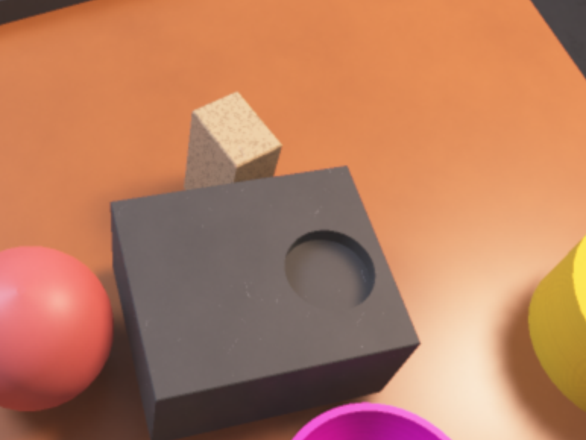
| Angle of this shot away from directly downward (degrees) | 35 degrees |
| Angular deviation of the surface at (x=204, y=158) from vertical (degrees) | 0 degrees |
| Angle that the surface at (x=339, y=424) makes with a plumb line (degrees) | 23 degrees |
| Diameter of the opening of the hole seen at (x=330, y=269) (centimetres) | 4 cm |
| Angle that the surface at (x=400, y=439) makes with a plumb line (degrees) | 28 degrees |
